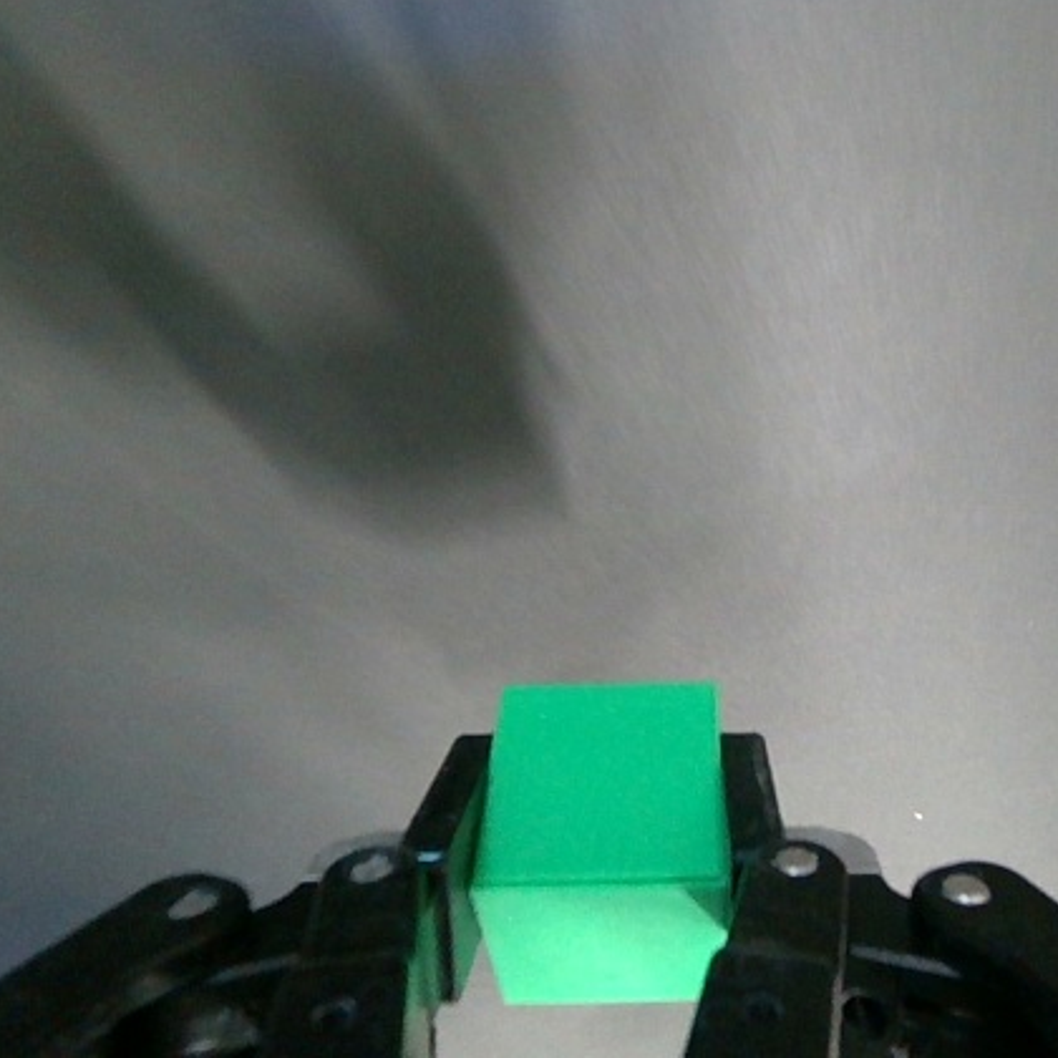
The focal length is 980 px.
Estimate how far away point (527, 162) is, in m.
0.155
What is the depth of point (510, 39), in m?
0.143
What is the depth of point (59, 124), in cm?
13.9
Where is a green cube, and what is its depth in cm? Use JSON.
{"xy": [605, 862], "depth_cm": 13.3}
